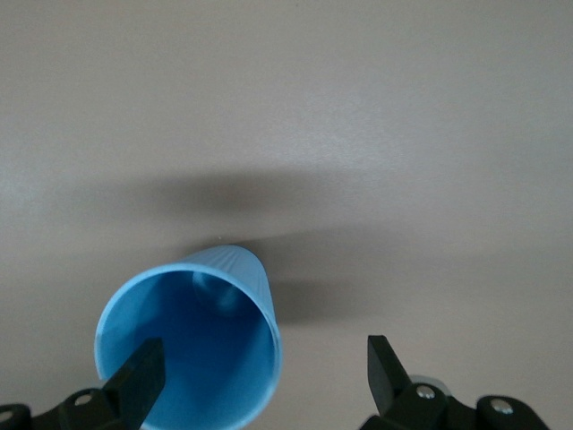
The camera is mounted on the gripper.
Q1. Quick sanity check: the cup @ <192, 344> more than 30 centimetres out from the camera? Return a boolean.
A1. False

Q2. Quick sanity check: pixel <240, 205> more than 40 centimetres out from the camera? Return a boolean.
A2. False

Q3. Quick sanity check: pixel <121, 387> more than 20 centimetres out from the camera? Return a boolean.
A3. False

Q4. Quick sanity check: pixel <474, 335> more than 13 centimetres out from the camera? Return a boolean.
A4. True

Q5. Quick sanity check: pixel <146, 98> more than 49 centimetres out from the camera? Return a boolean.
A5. False

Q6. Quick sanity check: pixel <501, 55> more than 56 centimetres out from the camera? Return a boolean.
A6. False

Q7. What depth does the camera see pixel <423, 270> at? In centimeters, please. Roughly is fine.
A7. 26

